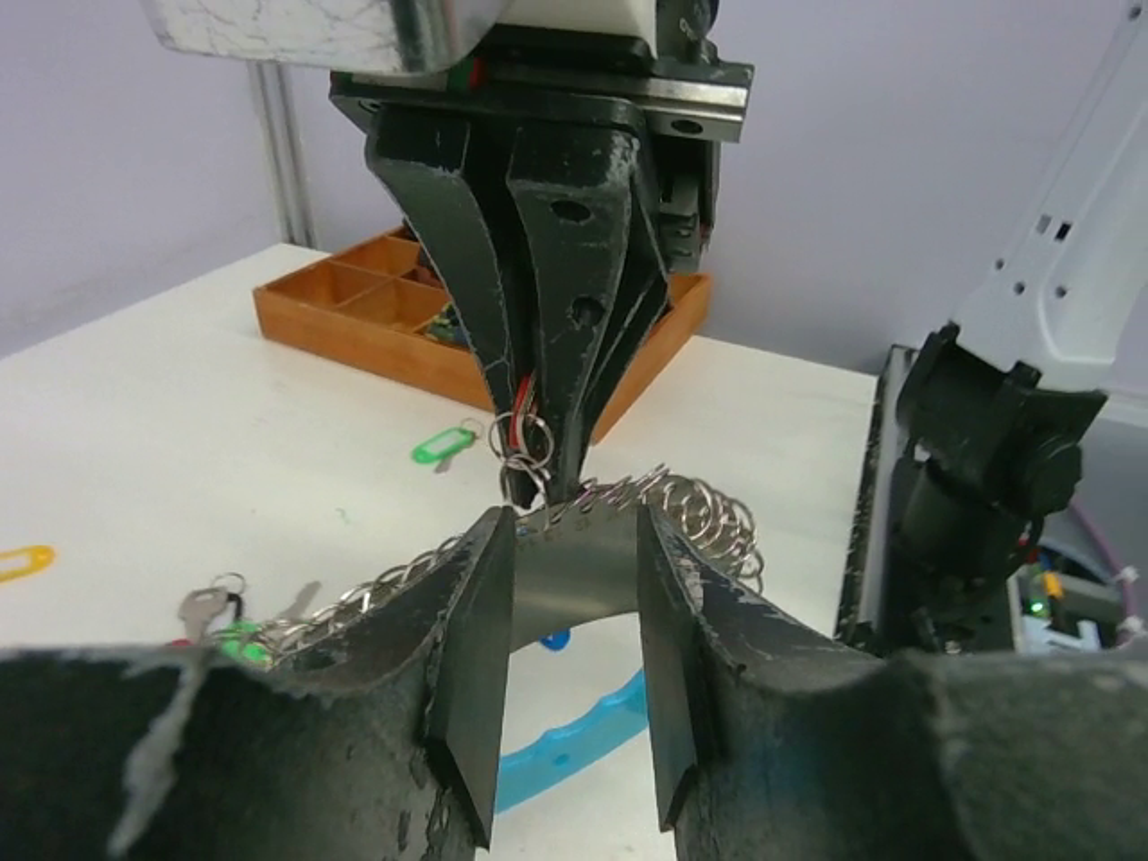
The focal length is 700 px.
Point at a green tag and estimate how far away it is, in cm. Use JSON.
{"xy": [452, 440], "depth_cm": 52.5}
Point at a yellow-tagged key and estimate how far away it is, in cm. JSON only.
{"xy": [29, 560], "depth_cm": 41.0}
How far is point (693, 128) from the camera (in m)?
0.133
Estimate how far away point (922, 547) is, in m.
0.414
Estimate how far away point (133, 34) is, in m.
0.662
